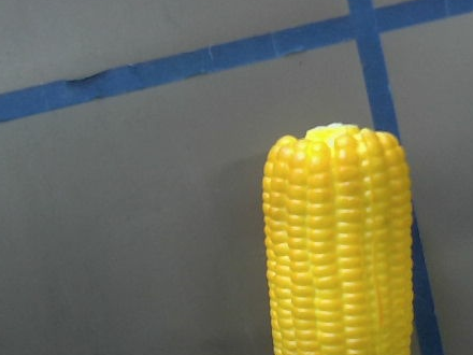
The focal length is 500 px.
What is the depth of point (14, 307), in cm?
19.6
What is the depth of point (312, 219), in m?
0.160
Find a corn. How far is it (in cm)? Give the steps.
Pixel: (334, 183)
Opposite edges: (270, 296), (412, 294)
Size in pixels = √((412 − 270)² + (296 − 294)²) = 142 px
Physical size ≈ 4.9 cm
Distance = focal length × physical size ÷ size in pixels = 500 × 4.9 ÷ 142 = 17.3 cm
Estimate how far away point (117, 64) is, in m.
0.189
